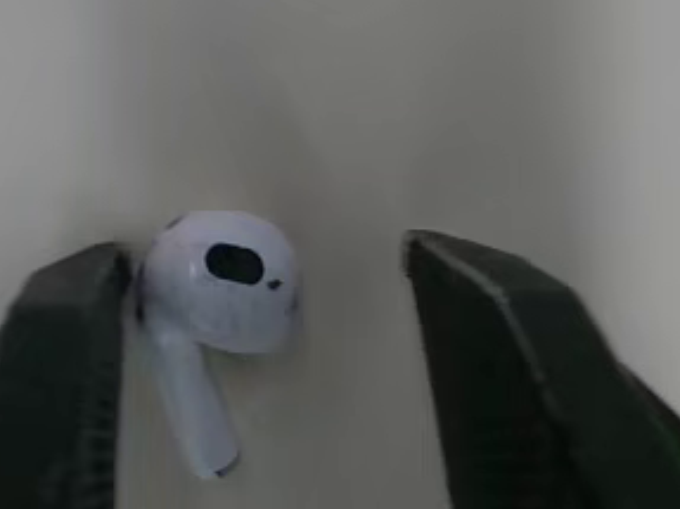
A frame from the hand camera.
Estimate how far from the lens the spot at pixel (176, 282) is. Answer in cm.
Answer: 9.7 centimetres
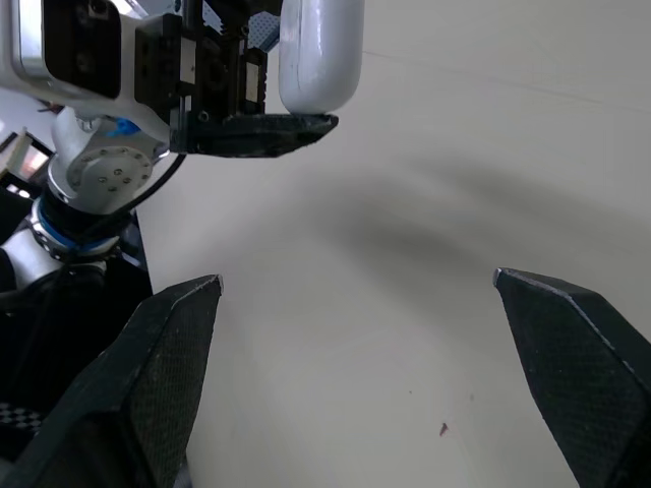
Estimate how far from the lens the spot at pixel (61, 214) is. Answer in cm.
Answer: 30.7 centimetres
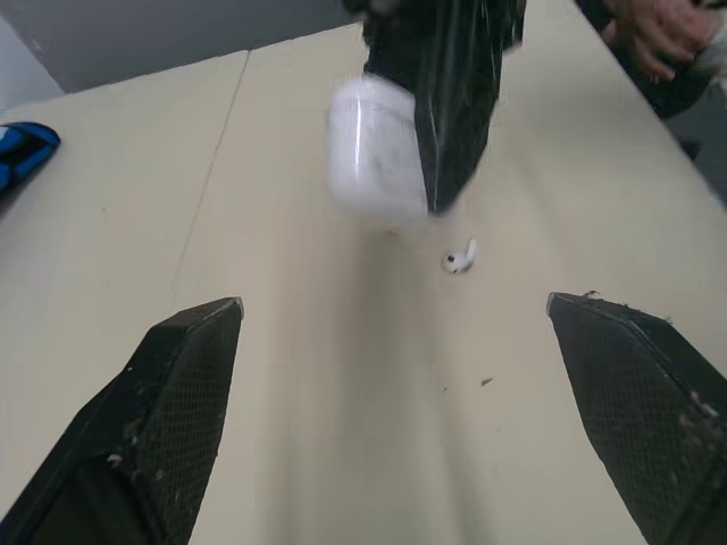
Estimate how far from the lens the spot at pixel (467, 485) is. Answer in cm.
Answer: 20.6 centimetres
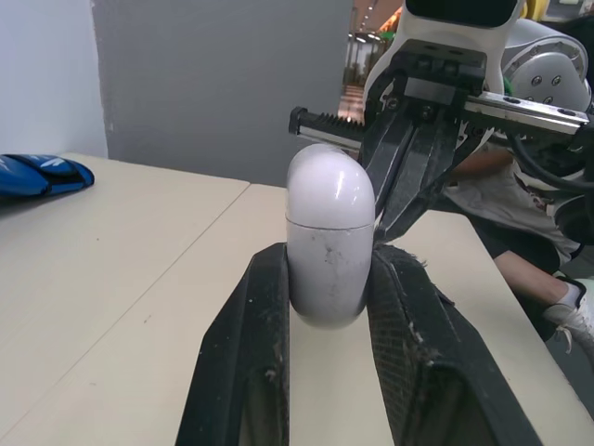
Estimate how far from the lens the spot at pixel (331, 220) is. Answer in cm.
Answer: 7.8 centimetres
